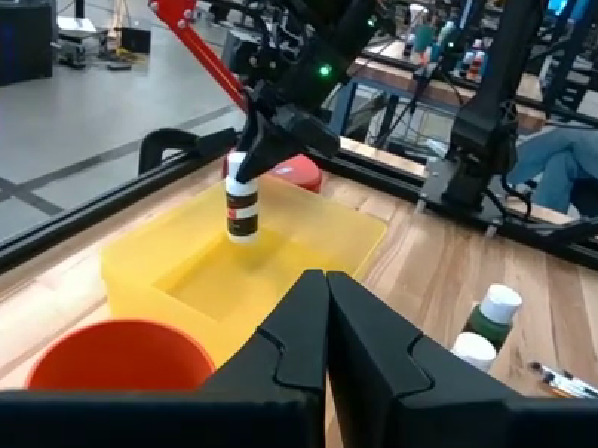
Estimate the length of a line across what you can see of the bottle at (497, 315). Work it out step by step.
Physical size ≈ 3.1 cm
Edges: (478, 304), (511, 323)
Apparent size = √((511 − 478)² + (323 − 304)²) = 38 px
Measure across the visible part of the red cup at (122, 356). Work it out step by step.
Physical size ≈ 8.0 cm
Edges: (42, 356), (208, 356)
Apparent size = 208 − 42 = 166 px
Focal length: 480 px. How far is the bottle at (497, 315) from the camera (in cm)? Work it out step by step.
Depth = focal length × physical size / apparent size = 480 × 3.1 / 38 = 39.2 cm
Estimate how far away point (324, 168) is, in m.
0.801
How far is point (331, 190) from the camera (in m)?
0.733
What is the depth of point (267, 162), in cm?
47.5
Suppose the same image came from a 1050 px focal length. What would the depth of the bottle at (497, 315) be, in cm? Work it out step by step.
Depth = focal length × physical size / apparent size = 1050 × 3.1 / 38 = 85.7 cm
